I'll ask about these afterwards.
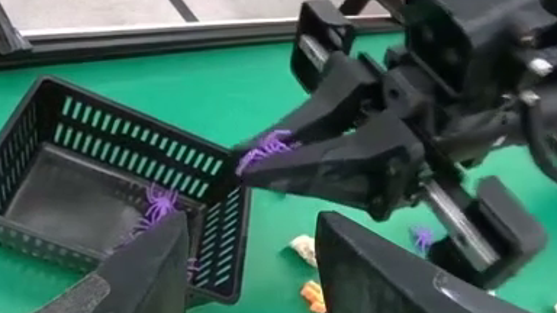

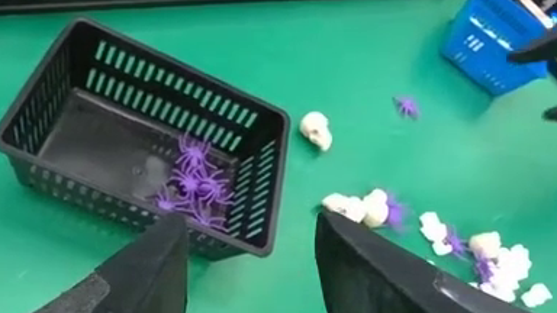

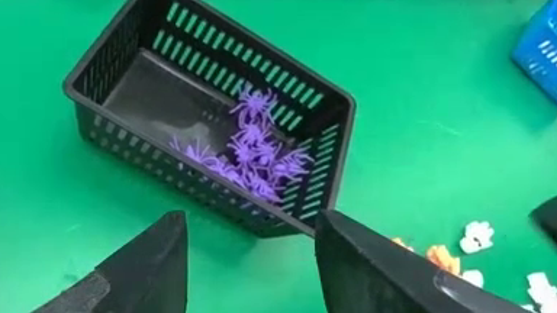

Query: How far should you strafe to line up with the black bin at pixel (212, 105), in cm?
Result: 0.9 cm left to line up with the black bin at pixel (212, 105).
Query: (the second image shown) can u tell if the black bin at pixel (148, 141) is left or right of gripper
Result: Left!
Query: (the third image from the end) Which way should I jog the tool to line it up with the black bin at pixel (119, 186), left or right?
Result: left
